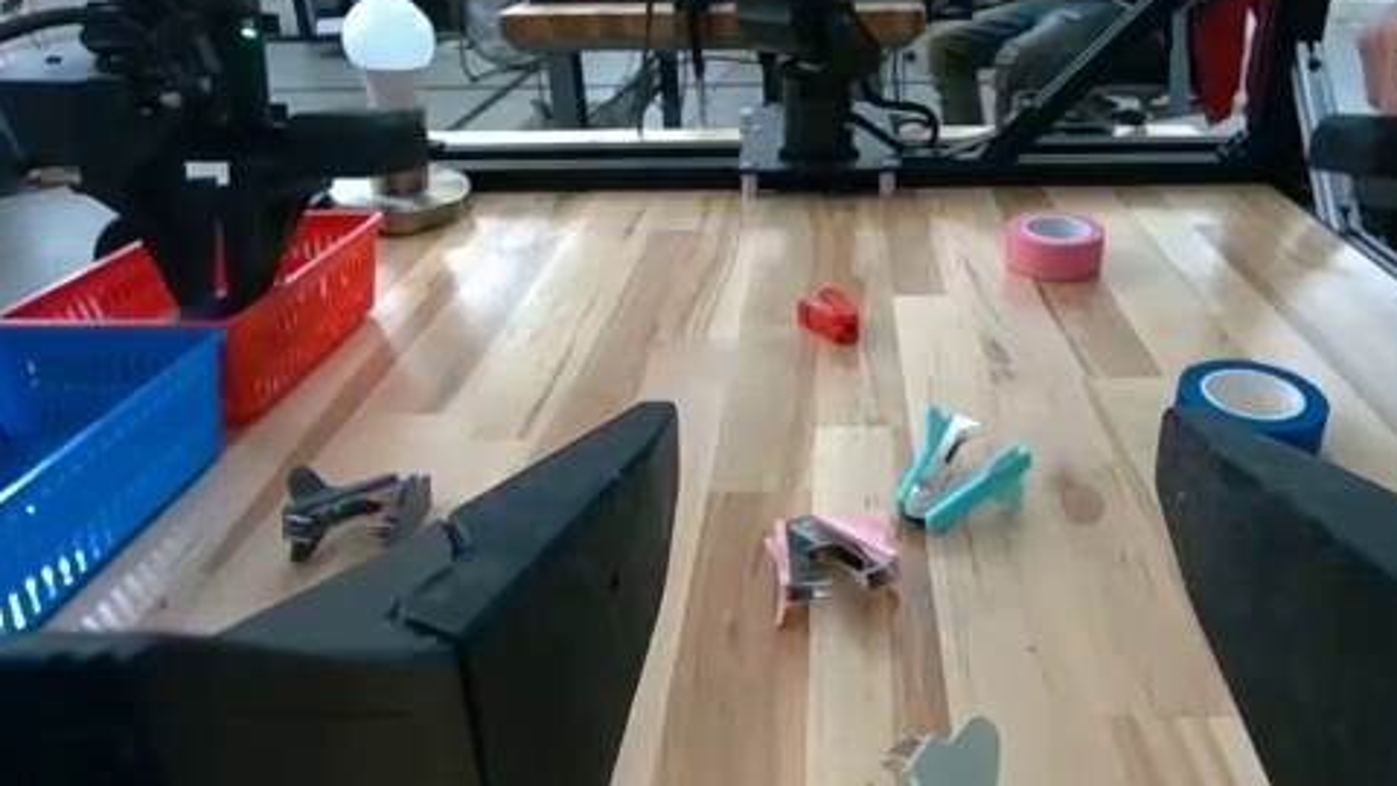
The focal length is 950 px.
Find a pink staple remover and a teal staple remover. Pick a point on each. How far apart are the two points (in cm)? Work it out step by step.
Pink staple remover: at (810, 542), depth ≈ 34.7 cm
Teal staple remover: at (938, 496), depth ≈ 38.5 cm
Difference across the image ≈ 5.2 cm
Depth difference = 38.5 − 34.7 = 3.8 cm
Straight-line distance = √(difference across the image² + depth difference²) = √(5.2² + 3.8²) = 6.4 cm
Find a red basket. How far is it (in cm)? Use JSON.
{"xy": [292, 327], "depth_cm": 46.5}
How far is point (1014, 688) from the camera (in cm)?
30.1
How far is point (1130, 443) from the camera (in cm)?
42.4
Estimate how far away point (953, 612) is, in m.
0.331
